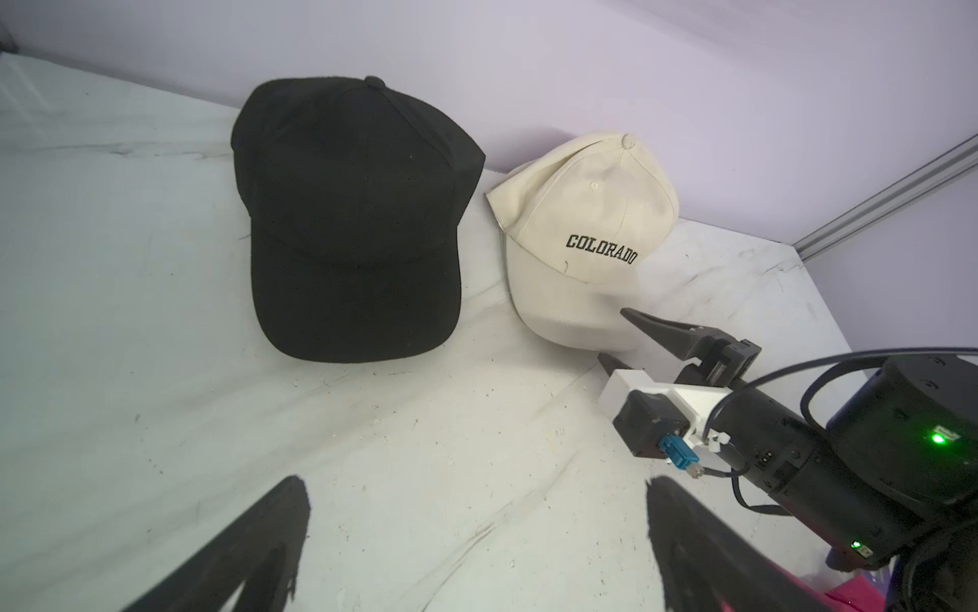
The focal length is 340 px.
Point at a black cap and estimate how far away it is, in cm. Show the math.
Pixel: (358, 171)
Opposite edges: (357, 79), (357, 361)
Size in pixels = 361 - 79 = 282 px
Real size: about 21.3 cm
Distance from the camera = focal length * real size / size in pixels = 340 * 21.3 / 282 = 25.7 cm
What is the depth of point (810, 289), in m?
0.603
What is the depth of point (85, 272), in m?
0.262
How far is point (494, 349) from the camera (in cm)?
34.7
